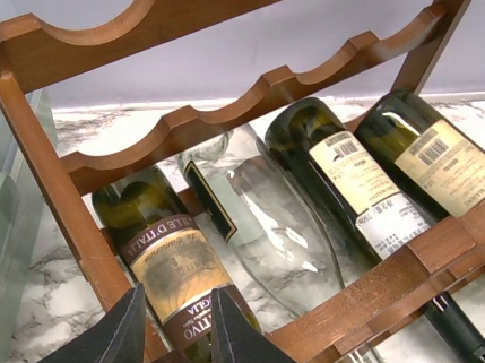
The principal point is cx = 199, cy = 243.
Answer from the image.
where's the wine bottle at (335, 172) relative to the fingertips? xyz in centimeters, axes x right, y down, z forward 13.3, -8.4, 26.1
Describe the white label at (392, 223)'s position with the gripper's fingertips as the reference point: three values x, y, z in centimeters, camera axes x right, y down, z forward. 17.6, -3.6, 23.8
